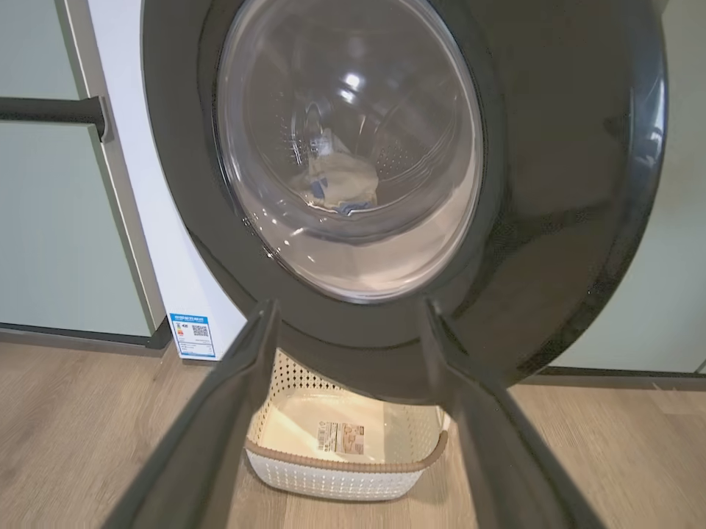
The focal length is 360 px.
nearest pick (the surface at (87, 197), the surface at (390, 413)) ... The surface at (87, 197).
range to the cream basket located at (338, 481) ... 18.3 inches.
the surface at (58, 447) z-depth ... 23.2 inches.
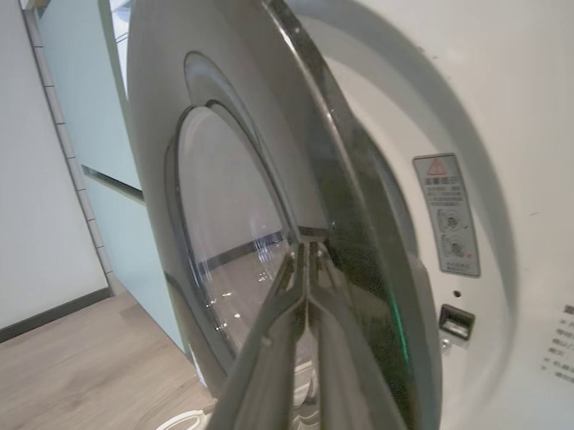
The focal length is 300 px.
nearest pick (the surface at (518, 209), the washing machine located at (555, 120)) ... The washing machine located at (555, 120).
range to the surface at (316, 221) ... 3.9 inches.
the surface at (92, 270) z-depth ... 44.7 inches.
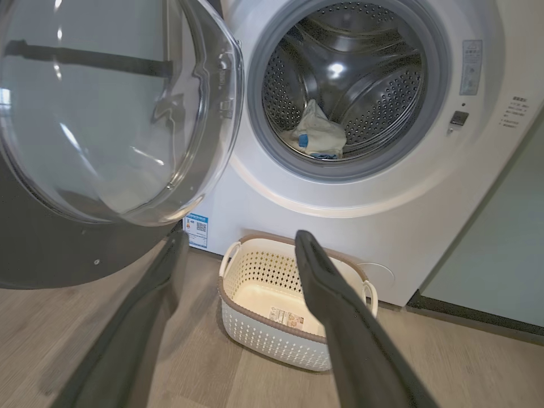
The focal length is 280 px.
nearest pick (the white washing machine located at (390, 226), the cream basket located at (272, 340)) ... The cream basket.
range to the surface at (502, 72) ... 16.5 inches.
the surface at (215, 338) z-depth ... 23.7 inches.
